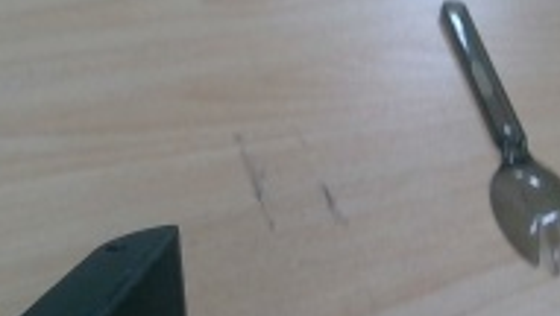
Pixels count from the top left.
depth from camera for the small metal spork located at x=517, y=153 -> 21.8 centimetres
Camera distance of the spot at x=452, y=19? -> 27.1 centimetres
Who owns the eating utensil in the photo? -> The photo can't tell us that.
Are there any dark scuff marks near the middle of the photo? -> Yes, there are.
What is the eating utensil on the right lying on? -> It is lying on a light wood-grain surface.
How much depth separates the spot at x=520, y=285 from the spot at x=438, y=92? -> 5.9 centimetres
